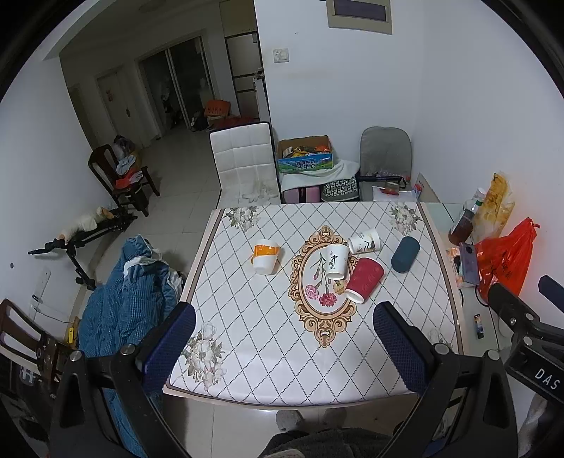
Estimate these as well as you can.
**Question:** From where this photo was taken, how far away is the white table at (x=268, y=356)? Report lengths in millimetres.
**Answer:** 513mm

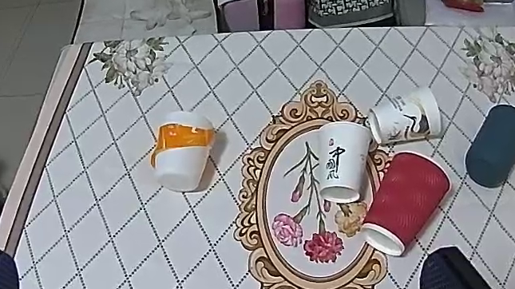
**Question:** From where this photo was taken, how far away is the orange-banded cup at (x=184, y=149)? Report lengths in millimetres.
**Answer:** 655mm

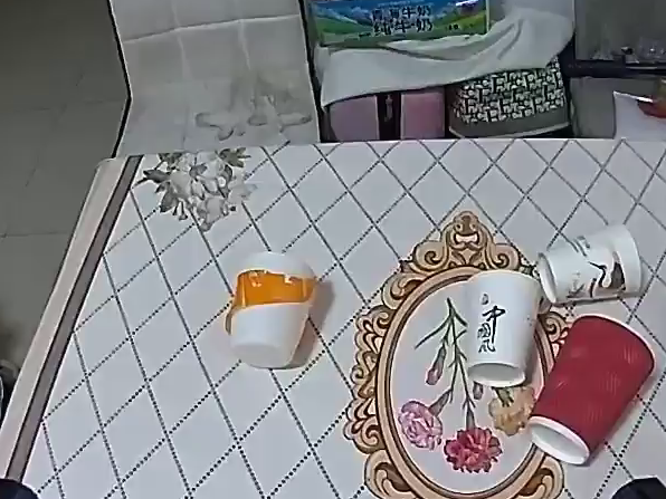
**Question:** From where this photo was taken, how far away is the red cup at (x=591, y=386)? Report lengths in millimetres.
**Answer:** 547mm

